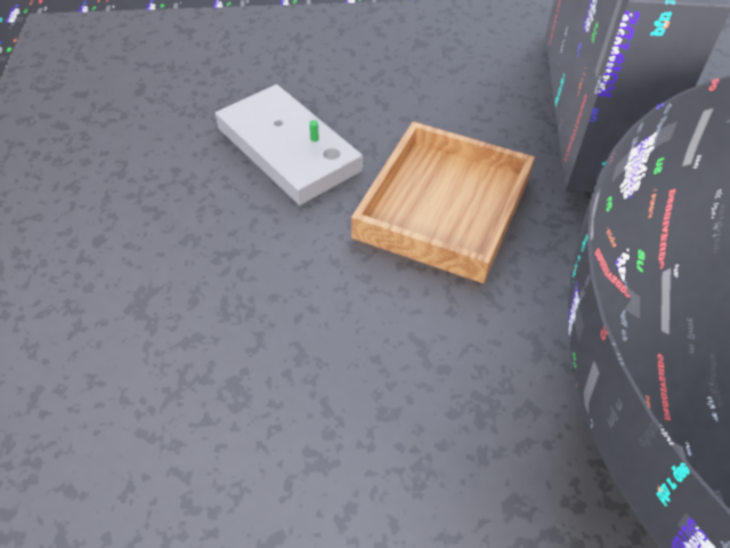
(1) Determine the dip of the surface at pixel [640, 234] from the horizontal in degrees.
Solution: 62 deg
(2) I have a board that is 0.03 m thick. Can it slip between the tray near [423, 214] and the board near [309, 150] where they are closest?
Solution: no
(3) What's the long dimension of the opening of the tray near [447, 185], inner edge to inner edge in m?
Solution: 0.09 m
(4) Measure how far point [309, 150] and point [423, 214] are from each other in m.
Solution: 0.08 m
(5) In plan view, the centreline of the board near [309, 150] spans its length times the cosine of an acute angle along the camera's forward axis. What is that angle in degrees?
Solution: 40 deg
